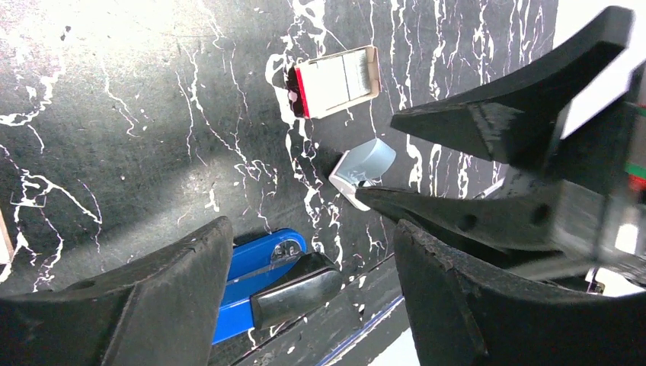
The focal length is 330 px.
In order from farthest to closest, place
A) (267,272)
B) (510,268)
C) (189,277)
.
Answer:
(267,272), (510,268), (189,277)

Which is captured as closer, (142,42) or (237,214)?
(142,42)

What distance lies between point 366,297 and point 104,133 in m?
0.281

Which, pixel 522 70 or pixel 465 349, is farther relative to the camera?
pixel 522 70

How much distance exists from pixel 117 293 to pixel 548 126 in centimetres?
19.6

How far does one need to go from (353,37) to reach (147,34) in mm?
153

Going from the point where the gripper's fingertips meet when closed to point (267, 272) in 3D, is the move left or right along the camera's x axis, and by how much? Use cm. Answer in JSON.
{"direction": "left", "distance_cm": 3.0}

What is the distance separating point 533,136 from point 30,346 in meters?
0.212

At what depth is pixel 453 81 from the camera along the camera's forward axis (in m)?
0.364

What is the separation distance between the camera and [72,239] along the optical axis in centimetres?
16.9

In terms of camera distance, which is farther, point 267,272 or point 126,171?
point 267,272

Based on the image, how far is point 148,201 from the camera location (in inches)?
7.44

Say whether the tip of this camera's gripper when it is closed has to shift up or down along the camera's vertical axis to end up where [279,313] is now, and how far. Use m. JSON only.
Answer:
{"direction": "down", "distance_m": 0.058}

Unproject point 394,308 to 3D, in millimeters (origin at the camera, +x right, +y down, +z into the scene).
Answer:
(92, 143, 386)

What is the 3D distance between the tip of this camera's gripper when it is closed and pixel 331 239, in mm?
148

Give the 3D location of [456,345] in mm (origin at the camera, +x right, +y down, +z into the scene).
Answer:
(36, 41, 83)

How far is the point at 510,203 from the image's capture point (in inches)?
4.93

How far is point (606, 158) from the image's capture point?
0.111 meters

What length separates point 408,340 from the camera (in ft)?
1.402

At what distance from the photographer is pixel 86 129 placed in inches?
6.40

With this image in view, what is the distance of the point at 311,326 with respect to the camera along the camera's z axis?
11.97 inches

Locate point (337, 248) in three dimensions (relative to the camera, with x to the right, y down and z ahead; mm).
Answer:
(18, 56, 300)

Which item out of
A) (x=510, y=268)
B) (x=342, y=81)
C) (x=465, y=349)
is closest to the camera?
(x=465, y=349)

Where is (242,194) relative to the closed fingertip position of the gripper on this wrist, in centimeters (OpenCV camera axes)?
(-4.9, -1.2, 7.7)

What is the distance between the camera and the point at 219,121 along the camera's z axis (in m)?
0.205

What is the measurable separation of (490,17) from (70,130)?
17.00 inches

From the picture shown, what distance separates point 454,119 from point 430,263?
0.118 m
